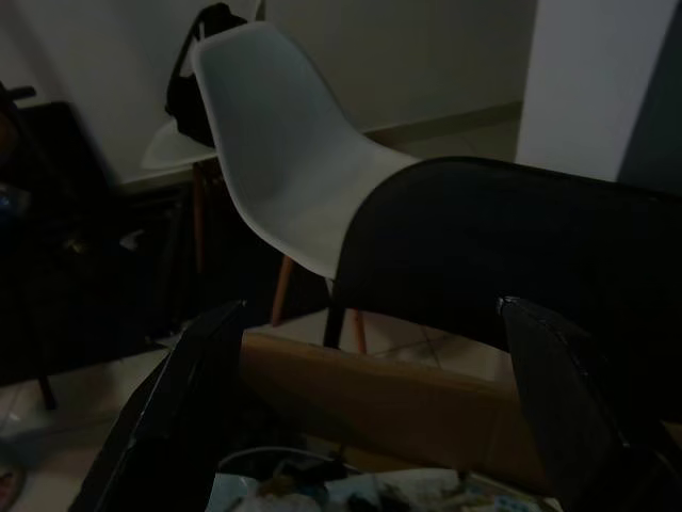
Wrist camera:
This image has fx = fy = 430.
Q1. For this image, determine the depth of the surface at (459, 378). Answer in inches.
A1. 15.1 in

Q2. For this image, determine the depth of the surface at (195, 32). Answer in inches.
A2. 44.6 in

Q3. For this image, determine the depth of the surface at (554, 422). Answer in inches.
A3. 3.2 in

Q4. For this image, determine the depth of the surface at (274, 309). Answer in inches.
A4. 42.9 in

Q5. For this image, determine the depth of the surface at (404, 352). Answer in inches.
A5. 40.1 in

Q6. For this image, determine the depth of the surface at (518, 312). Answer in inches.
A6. 3.9 in

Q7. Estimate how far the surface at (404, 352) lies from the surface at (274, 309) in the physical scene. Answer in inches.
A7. 13.3 in

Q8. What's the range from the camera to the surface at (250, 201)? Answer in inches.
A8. 33.4 in

